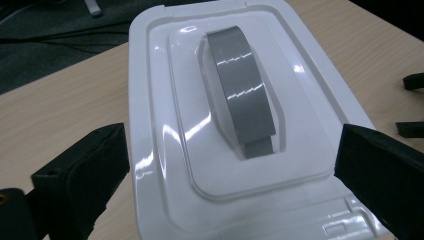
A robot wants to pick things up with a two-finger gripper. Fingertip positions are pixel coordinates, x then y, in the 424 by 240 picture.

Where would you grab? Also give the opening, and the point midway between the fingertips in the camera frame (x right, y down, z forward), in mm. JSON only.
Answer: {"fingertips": [[194, 112], [267, 64]], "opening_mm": 90, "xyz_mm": [20, -30, 196]}

